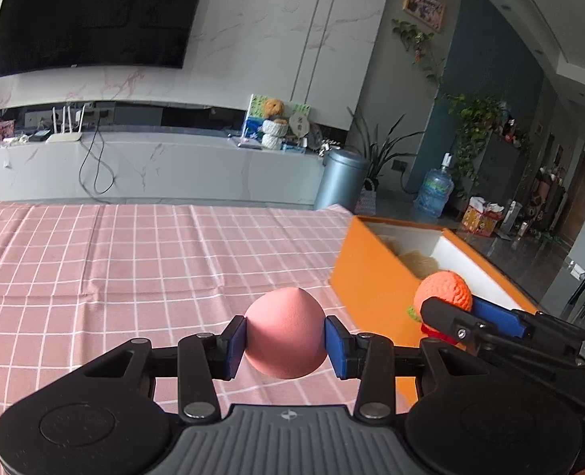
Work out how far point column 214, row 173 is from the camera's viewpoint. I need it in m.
1.530 metres.

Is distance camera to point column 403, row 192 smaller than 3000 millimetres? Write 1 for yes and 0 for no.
1

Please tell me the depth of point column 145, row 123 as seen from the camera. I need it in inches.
57.5 inches.

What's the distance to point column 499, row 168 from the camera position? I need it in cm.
242.4 centimetres.

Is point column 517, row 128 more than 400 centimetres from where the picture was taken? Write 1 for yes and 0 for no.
0

